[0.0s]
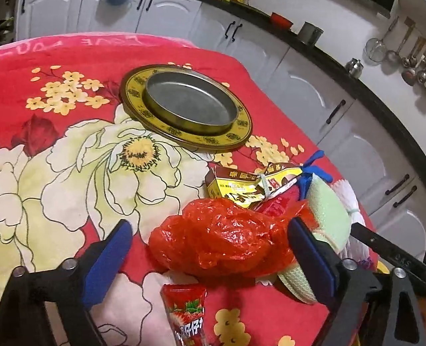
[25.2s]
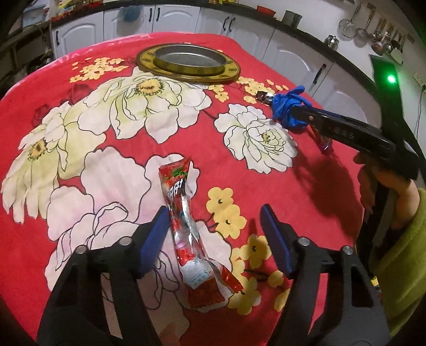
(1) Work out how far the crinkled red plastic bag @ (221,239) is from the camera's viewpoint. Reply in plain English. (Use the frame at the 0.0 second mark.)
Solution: Close to 3.9 inches.
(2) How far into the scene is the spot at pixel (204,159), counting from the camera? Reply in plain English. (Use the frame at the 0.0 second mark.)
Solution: Approximately 8.7 inches.
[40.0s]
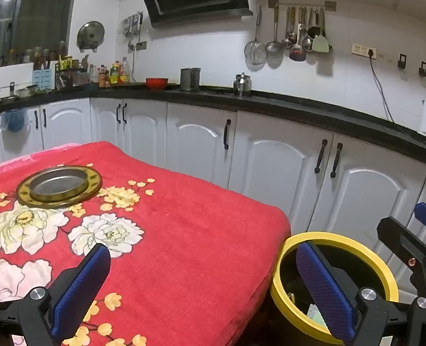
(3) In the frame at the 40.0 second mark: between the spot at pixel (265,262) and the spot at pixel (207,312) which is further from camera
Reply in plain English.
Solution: The spot at pixel (265,262) is the more distant one.
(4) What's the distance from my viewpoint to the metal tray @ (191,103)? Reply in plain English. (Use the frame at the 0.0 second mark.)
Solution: Approximately 11.2 inches.
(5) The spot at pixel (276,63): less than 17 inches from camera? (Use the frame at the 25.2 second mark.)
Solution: no
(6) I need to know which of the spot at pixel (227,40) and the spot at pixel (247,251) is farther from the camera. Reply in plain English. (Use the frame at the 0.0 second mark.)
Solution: The spot at pixel (227,40) is the more distant one.
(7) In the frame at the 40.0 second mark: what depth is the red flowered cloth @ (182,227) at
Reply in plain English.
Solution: Maybe 13.9 inches.
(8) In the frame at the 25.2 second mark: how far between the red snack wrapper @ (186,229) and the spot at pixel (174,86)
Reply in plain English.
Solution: 7.1 inches
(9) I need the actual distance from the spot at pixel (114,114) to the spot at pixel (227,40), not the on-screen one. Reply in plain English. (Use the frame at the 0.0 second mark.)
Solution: Somewhere around 44.8 inches.
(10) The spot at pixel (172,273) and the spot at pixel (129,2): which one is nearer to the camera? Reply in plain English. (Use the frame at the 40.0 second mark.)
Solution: The closer one is the spot at pixel (172,273).
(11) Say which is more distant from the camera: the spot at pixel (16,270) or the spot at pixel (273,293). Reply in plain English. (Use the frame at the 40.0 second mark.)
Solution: The spot at pixel (273,293), I'd say.
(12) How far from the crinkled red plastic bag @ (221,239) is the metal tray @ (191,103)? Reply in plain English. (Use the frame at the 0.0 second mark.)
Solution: roughly 9.1 inches
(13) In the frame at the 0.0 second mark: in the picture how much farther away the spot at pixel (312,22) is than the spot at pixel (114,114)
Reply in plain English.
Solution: My estimate is 33.5 inches.
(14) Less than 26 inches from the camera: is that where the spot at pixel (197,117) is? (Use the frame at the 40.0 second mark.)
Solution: no
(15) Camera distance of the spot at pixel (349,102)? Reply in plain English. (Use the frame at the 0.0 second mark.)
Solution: Close to 25.4 inches.
